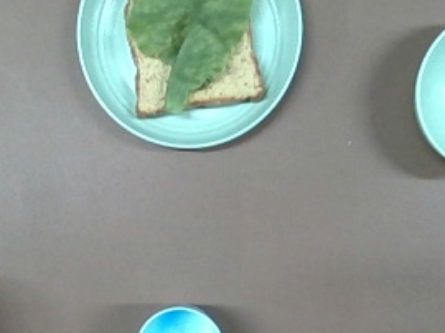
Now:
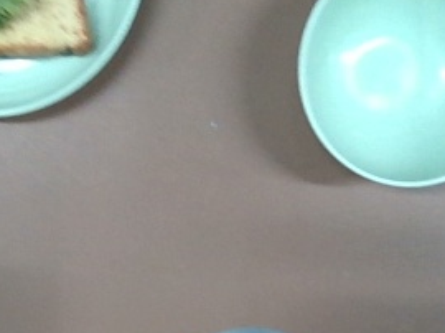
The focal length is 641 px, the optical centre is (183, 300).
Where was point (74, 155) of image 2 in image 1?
[251, 171]
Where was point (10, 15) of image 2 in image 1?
[212, 79]
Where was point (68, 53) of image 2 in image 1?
[247, 101]
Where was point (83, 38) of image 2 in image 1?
[259, 90]
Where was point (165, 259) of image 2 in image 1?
[319, 241]
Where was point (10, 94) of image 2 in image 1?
[208, 132]
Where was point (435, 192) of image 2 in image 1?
out of view
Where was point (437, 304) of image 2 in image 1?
out of view
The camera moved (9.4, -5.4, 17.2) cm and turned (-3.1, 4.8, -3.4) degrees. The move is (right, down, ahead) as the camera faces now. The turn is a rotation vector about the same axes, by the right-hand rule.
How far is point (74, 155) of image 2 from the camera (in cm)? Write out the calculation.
Same point in image 1: (251, 171)
Lens distortion: small
With the camera's turn undone = (251, 171) rotated by (3.1, -4.8, 3.4) degrees = (206, 138)
Parallax in x = 206 - 74 = 132 px
Pixels from centre = 206 - 183 = 23 px
Depth = (focal length * move right - pixels from centre * move ahead) / parallax = (641 * 9.4 - 23 * 17.2) / 132 = (6025.4 - 395.6) / 132 = 5629.8 / 132 = 42.6 cm
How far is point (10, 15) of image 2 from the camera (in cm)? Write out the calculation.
Same point in image 1: (212, 79)
Lens distortion: small
With the camera's turn undone = (212, 79) rotated by (3.1, -4.8, 3.4) degrees = (173, 40)
Parallax in x = 173 - 10 = 163 px
Pixels from centre = 173 - 183 = -10 px
Depth = (focal length * move right - pixels from centre * move ahead) / parallax = (641 * 9.4 - (-10) * 17.2) / 163 = (6025.4 - (-172)) / 163 = 6197.4 / 163 = 38.0 cm
